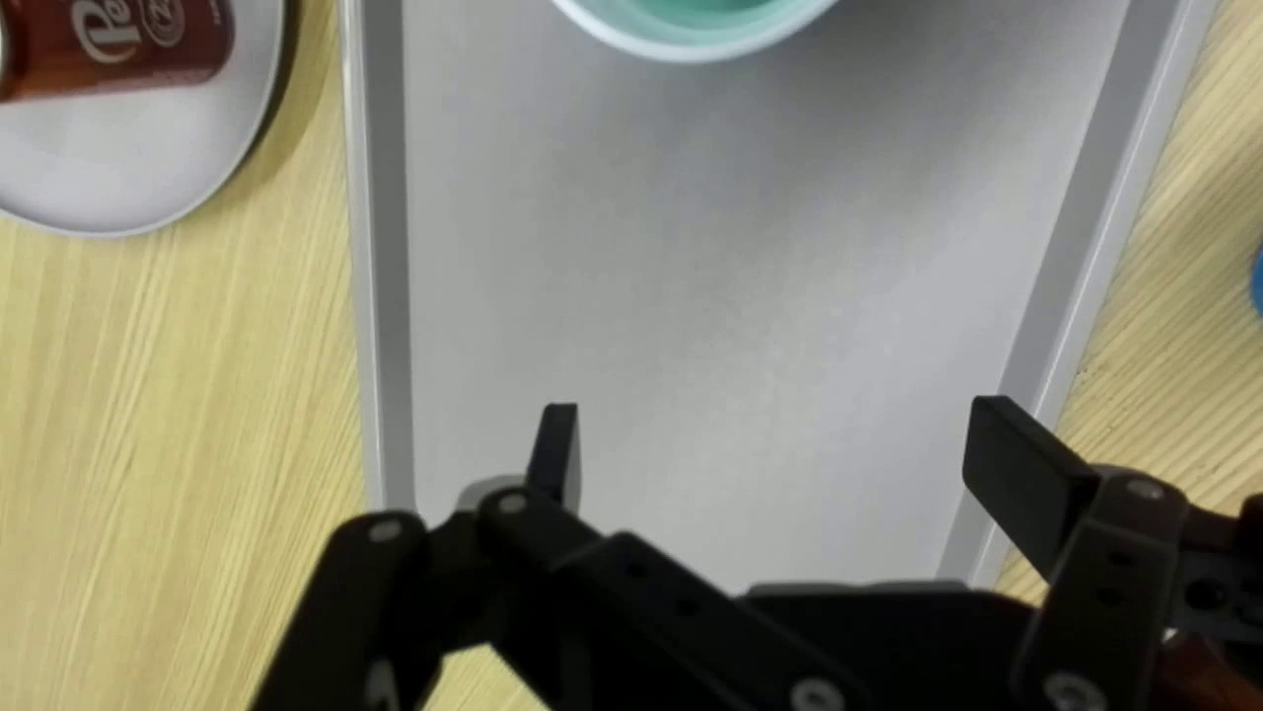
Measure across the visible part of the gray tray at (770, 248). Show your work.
Physical size ≈ 30.8 cm
Edges: (356, 294), (1104, 294)
Size in pixels = 1104 − 356 = 748 px
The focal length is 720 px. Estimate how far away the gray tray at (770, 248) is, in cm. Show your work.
Depth = focal length × physical size / size in pixels = 720 × 30.8 / 748 = 29.6 cm
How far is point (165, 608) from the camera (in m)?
0.472
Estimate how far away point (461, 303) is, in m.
0.338
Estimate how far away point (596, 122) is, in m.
0.294
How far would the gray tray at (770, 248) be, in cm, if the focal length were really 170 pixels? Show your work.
Depth = focal length × physical size / size in pixels = 170 × 30.8 / 748 = 7.0 cm
